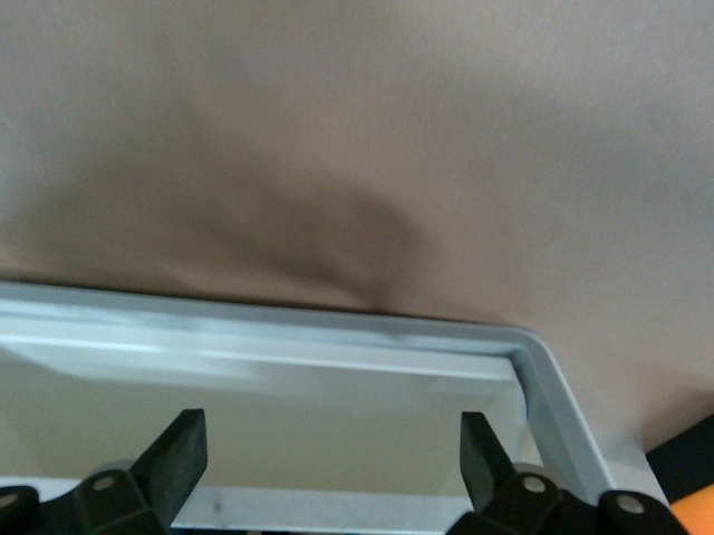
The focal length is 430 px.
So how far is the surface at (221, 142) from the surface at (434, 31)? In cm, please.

Roughly 8.0 cm.

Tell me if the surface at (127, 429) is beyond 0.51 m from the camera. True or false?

false

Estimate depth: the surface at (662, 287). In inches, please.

About 7.6 in from the camera.

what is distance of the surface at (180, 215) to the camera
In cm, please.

Around 17.3 cm.

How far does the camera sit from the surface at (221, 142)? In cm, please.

The depth is 15.3 cm.

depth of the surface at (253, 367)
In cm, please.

Maybe 19.1 cm.

